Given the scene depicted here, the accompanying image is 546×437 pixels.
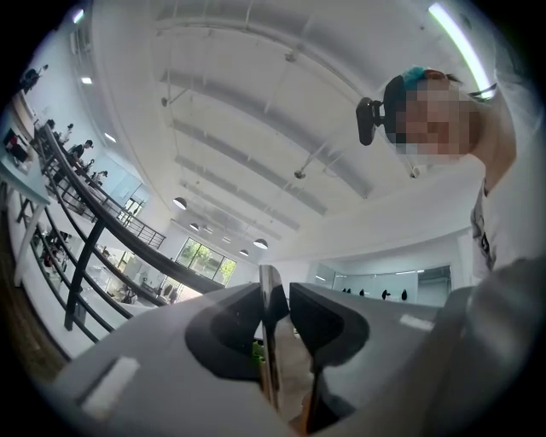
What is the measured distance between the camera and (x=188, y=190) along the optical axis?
4.881 m

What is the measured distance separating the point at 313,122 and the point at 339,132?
19.03 inches

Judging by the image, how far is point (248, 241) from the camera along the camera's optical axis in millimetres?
6137

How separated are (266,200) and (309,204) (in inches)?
55.76

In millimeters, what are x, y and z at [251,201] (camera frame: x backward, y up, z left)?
(-4398, 631, 809)

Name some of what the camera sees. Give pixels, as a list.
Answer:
- thin bright strip [270,311]

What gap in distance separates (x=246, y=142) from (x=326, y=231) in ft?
10.425

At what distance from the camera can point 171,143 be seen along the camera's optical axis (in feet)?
10.413

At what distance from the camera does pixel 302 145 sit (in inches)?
86.99

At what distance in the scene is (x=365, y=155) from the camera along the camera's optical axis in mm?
1966

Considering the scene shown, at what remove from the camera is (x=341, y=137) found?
191.9cm

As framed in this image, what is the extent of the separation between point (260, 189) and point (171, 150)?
3409mm

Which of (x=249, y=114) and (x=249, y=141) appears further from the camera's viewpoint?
(x=249, y=141)

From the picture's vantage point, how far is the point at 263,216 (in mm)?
4860

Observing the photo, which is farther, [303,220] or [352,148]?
[303,220]

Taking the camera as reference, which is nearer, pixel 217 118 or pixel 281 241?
pixel 217 118

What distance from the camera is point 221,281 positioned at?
17.733 feet

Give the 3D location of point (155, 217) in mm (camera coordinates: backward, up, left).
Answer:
(-4293, 118, 5004)
